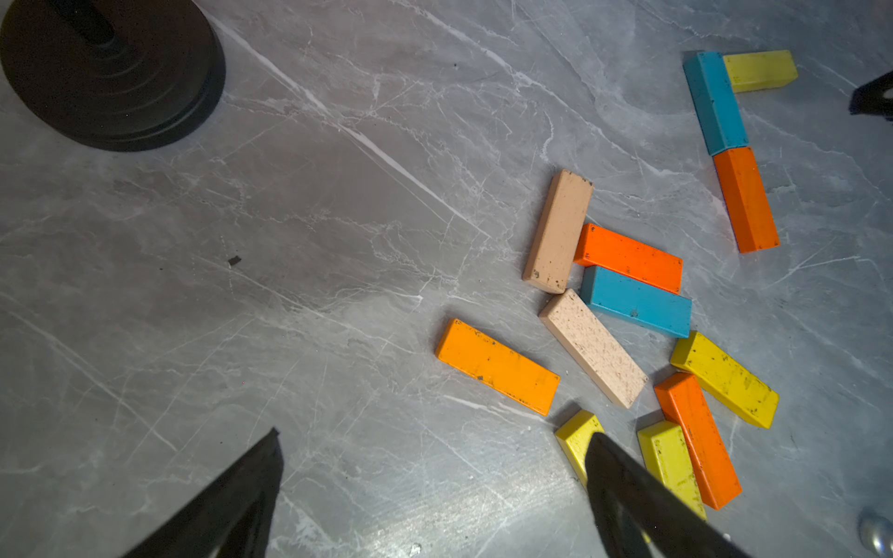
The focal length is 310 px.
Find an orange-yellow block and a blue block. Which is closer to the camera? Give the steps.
Orange-yellow block: at (469, 351), depth ≈ 20.9 cm
Blue block: at (612, 293), depth ≈ 23.7 cm
Comparison: 20.9 < 23.7
Closer to the camera: orange-yellow block
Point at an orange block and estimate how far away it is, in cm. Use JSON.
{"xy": [683, 403], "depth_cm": 23.7}
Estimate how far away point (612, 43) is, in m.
0.290
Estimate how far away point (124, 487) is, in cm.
17.5
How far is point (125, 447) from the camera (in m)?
0.177
